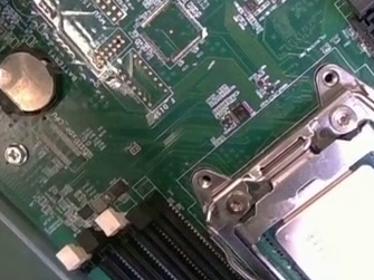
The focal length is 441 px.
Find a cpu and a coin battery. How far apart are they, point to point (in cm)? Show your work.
Cpu: at (354, 232), depth ≈ 15.4 cm
Coin battery: at (24, 84), depth ≈ 14.8 cm
Difference in the image plane ≈ 12.4 cm
Depth difference = 15.4 - 14.8 = 0.6 cm
Total distance = √(difference in the image plane² + depth difference²) = √(12.4² + 0.6²) = 12.4 cm
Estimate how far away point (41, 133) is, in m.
0.159
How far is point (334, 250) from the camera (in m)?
0.156
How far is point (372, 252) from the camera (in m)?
0.156
